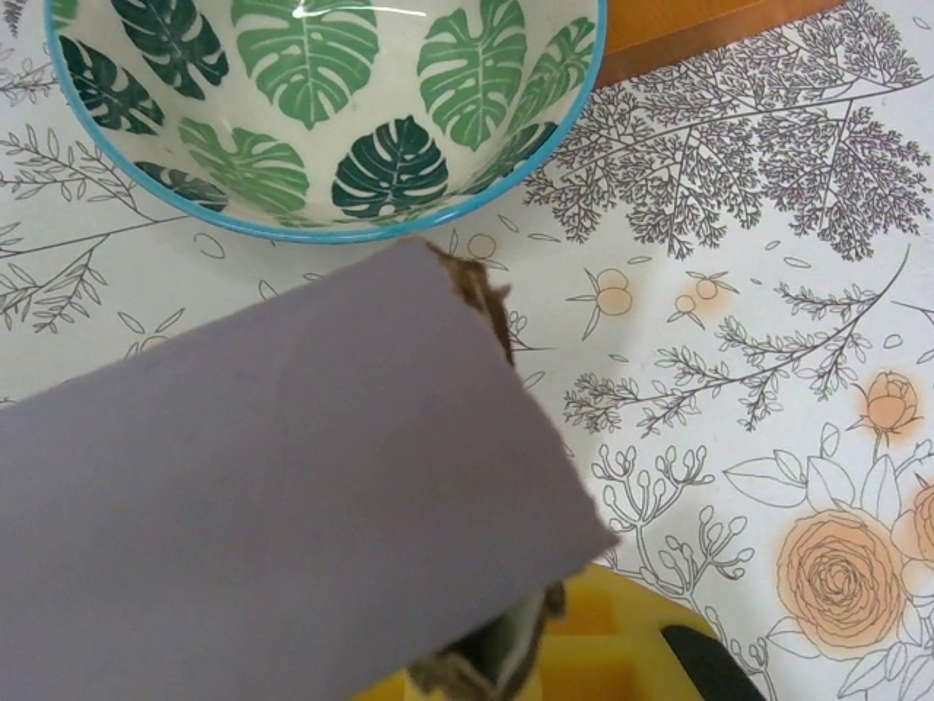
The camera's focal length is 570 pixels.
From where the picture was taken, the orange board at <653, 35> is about 6.9 inches away.
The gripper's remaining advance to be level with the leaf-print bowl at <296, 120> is 4.4 inches.
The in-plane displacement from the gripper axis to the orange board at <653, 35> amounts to 2.2 inches to the right and 3.4 inches up.
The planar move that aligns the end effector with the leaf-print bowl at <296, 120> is 2.0 inches to the left and 2.5 inches up.
